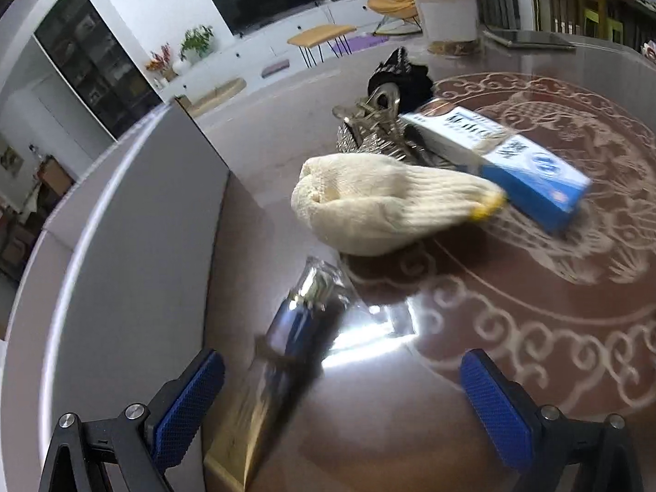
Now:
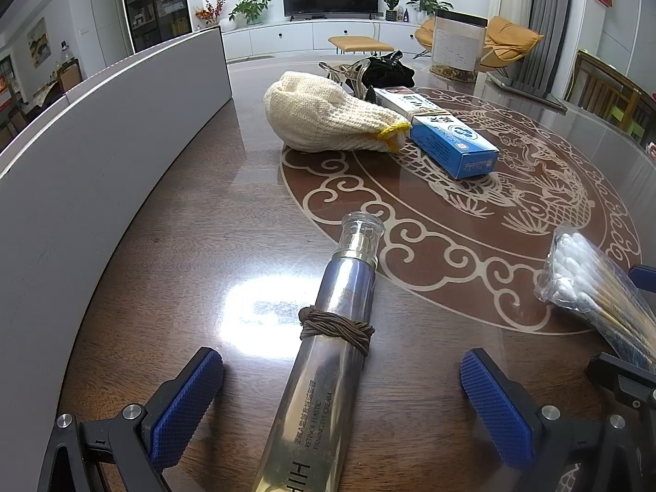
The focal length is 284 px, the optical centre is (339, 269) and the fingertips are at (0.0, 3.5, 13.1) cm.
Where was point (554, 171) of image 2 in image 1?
[621, 159]
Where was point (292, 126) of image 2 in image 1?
[354, 244]
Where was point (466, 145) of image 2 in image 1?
[562, 192]
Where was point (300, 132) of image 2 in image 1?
[368, 247]
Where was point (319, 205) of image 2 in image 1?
[427, 341]
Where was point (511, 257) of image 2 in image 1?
[627, 325]
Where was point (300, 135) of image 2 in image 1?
[368, 249]
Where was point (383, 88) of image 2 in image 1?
[416, 112]
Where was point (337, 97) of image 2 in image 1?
[400, 182]
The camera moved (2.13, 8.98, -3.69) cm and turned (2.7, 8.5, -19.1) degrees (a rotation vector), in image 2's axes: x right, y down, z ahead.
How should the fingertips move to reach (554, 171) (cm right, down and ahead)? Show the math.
In image 1: (621, 159)
Lens distortion: too large to triangulate
Estimated depth ≈ 20.8 cm
Right of the camera ≈ 21.2 cm
Down from the camera ≈ -9.7 cm
From the fingertips = (right, down, depth) - fingertips = (21.2, -9.7, 20.8) - (0.0, 3.5, 13.1) = (21.2, -13.2, 7.7) cm
Between the fingers? no
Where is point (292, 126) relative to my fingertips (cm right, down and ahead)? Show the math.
In image 1: (354, 244)
Lens distortion: too large to triangulate
Estimated depth ≈ 16.9 cm
Right of the camera ≈ -3.1 cm
Down from the camera ≈ -9.5 cm
From the fingertips = (right, down, depth) - fingertips = (-3.1, -9.5, 16.9) - (0.0, 3.5, 13.1) = (-3.1, -13.0, 3.8) cm
Between the fingers? no
